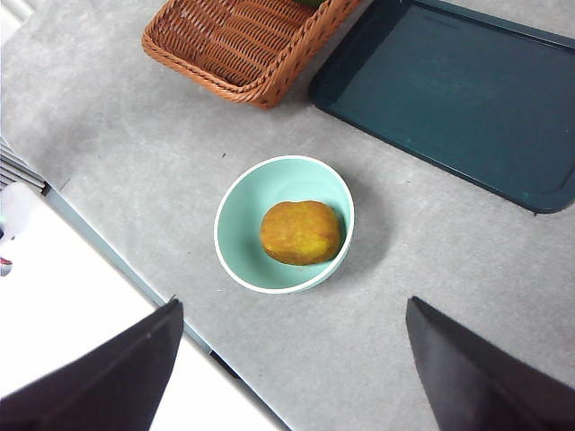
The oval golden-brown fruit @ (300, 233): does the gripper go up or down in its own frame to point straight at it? Down
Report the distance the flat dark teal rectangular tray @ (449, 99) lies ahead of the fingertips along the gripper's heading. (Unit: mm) Roughly 291 millimetres
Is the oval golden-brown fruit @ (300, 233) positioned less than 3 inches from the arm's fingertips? No
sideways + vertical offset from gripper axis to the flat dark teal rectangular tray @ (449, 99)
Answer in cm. Right by 14.5 centimetres and up by 3.5 centimetres
